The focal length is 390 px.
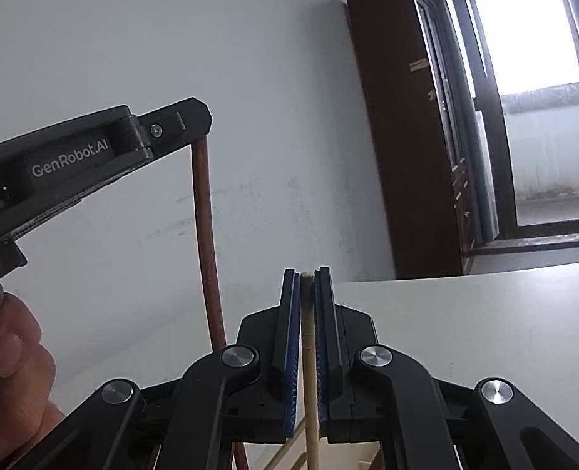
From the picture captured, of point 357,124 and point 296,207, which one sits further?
point 357,124

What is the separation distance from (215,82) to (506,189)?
8.358ft

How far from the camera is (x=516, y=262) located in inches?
93.72

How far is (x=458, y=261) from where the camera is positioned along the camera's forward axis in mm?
2130

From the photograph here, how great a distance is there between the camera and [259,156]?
1.360m

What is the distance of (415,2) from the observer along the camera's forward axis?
5.794 ft

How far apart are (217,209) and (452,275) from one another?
1582mm

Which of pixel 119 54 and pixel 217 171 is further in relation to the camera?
pixel 217 171

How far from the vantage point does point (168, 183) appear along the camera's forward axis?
3.403 ft

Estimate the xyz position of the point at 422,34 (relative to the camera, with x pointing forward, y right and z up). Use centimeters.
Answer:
(181.0, 72.6, 109.7)

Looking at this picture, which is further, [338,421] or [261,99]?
[261,99]

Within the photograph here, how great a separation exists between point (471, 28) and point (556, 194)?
152.7 centimetres

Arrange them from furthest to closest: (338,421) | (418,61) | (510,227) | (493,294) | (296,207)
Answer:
(510,227)
(418,61)
(296,207)
(493,294)
(338,421)

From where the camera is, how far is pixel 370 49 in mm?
1999

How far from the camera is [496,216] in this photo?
2.840m

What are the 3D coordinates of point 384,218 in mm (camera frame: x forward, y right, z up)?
(2254, 570, 93)

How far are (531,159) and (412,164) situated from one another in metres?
1.350

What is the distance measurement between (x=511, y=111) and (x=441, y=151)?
1.205m

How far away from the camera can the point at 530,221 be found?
2.757m

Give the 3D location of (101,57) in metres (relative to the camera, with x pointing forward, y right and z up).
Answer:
(0.839, -0.505, 0.448)

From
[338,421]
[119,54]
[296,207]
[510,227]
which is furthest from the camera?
[510,227]

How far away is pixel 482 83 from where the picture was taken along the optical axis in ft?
8.454

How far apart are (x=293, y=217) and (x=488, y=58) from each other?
89.35 inches
